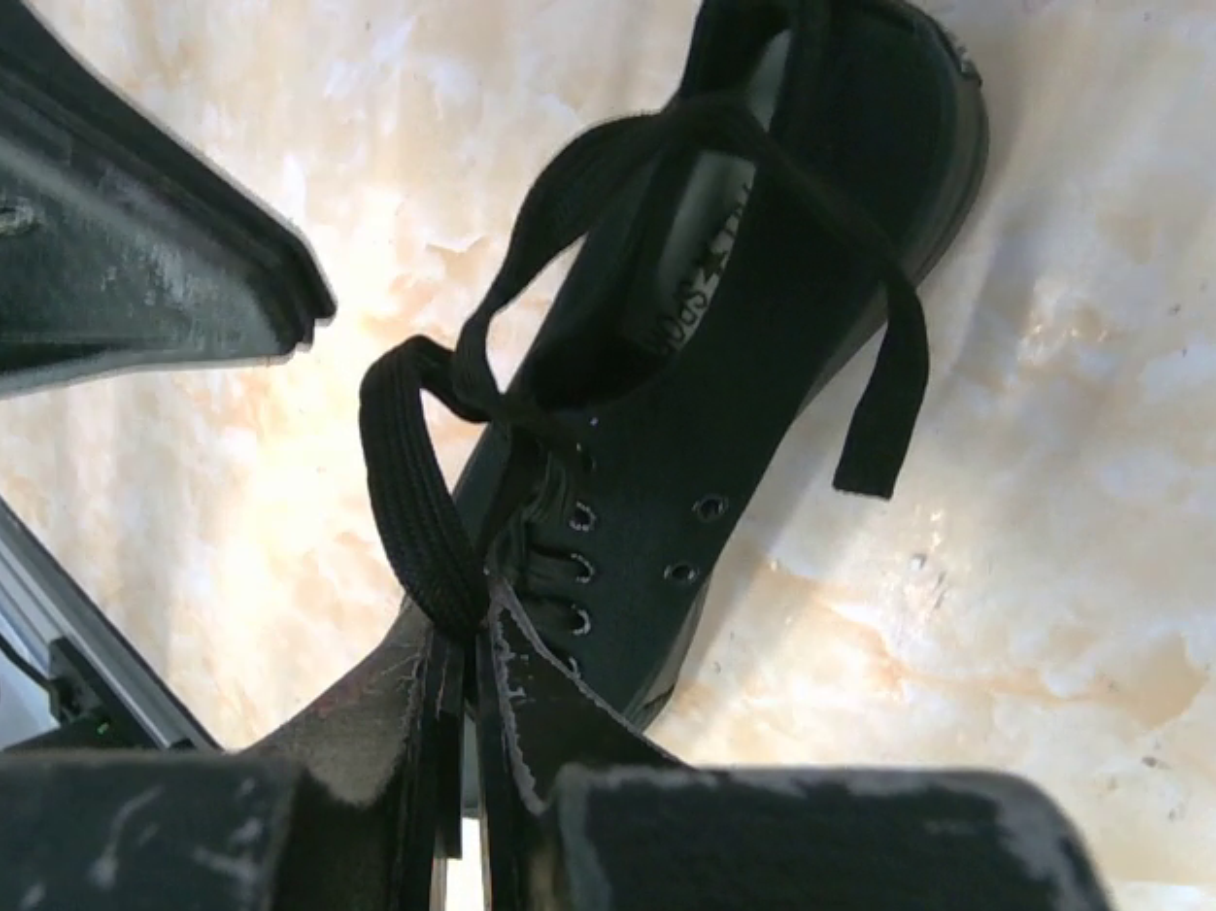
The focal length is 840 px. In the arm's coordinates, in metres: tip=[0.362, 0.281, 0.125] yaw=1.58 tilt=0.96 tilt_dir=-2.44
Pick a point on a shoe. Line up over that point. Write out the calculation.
Shoe: at (766, 202)
Spot straight below the gripper: (646, 526)
Gap right in the picture ≈ 0.028 m
Gap up in the picture ≈ 0.068 m
Picture right, in the arm's axes = (cos(yaw), sin(yaw)) = (cos(1.58), sin(1.58)) = (-0.009, 1.000)
Picture up, in the arm's axes = (-sin(yaw), cos(yaw)) = (-1.000, -0.009)
Move = gap right × picture right + gap up × picture up = 0.028 × (-0.009, 1.000) + 0.068 × (-1.000, -0.009) = (-0.068, 0.027) m
Target = tip + move = (0.362, 0.281) + (-0.068, 0.027) = (0.294, 0.308) m
Length of the move = √((-0.068)² + 0.027²) = 0.073 m
Lined up to begin with (within 0.02 m)? 0.073 ≥ 0.02, so no
